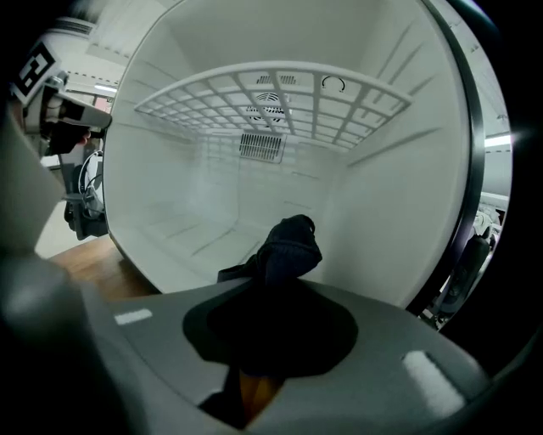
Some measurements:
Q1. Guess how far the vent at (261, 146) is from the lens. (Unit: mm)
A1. 246 mm

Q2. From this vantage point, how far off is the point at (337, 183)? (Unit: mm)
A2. 218 mm

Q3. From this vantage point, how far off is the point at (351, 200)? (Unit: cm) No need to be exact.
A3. 15 cm

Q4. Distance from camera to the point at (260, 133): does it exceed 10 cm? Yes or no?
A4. yes

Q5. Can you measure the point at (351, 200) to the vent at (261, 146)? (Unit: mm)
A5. 200 mm

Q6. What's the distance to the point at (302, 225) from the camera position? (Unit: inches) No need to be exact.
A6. 4 in

